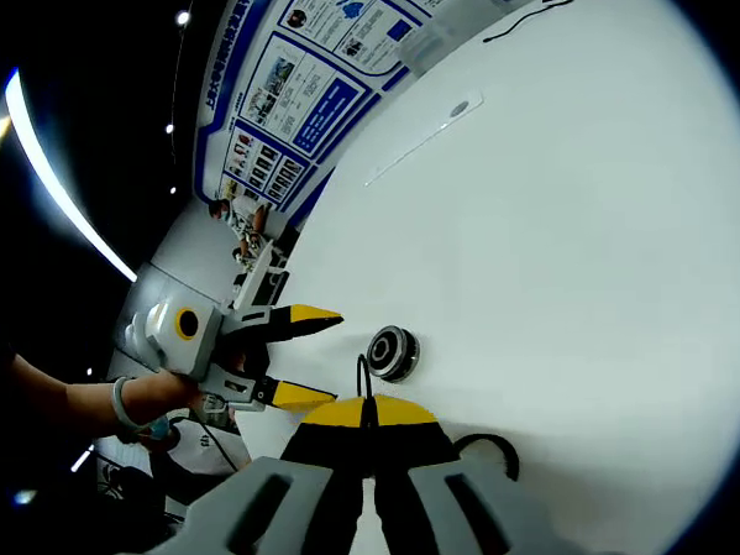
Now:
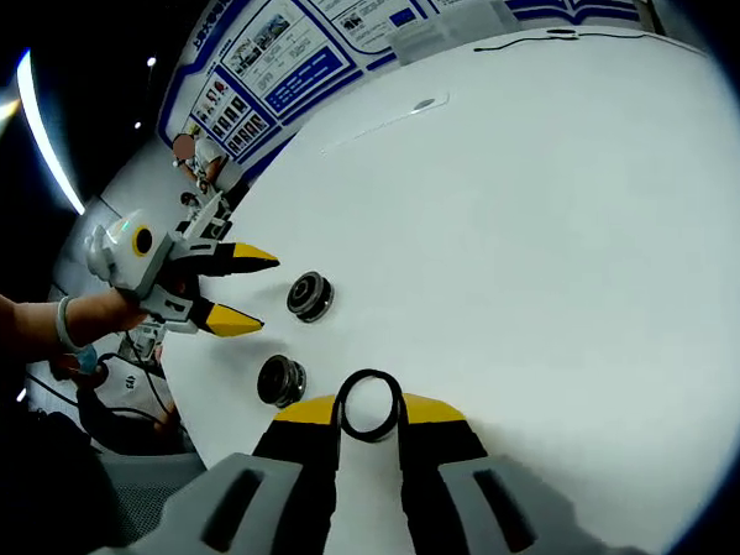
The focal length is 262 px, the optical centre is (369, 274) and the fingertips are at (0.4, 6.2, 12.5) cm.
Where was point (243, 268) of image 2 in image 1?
[306, 330]
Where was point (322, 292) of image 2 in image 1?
[407, 350]
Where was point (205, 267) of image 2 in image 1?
[263, 336]
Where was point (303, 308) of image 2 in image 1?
[387, 371]
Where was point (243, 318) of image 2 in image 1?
[314, 393]
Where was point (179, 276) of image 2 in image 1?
[237, 348]
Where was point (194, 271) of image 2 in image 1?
[252, 341]
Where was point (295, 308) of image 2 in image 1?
[378, 371]
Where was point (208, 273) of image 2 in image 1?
[269, 340]
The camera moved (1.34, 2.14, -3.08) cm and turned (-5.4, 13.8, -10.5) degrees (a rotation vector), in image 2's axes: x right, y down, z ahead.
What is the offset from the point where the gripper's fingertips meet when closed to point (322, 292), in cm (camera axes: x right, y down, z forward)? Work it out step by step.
In image 1: (407, 350)
Lens distortion: small
Without the rotation = (407, 350) rotated by (5.4, -13.8, 10.5) degrees = (332, 324)
Shift in y = 324 - 292 = 32 px
Pixels from centre = 324 - 274 = 50 px
Depth = (focal length · move down - pixels from centre · move ahead) / shift = (262 · 2.14 - 50 · (-3.08)) / 32 = (560.68 - (-154)) / 32 = 714.68 / 32 = 22.3 cm
Right of the camera = (x - centre x) · depth / focal length = (322 - 369) · 22.3 / 262 = -4.0 cm
Down from the camera = (y - centre y) · depth / focal length = (292 - 274) · 22.3 / 262 = 1.5 cm
From the fingertips = (right, down, depth) - fingertips = (-4.0, 1.5, 22.3) - (0.4, 6.2, 12.5) = (-4.4, -4.7, 9.8) cm
Is that point where the fingertips would close? no
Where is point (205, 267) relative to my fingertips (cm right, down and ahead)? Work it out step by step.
In image 1: (263, 336)
Lens distortion: too large to triangulate
Depth by eye ≈ 22.9 cm
Right of the camera ≈ -16.6 cm
Down from the camera ≈ -0.7 cm
From the fingertips = (right, down, depth) - fingertips = (-16.6, -0.7, 22.9) - (0.4, 6.2, 12.5) = (-17.0, -6.9, 10.4) cm
Is that point where the fingertips would close? no
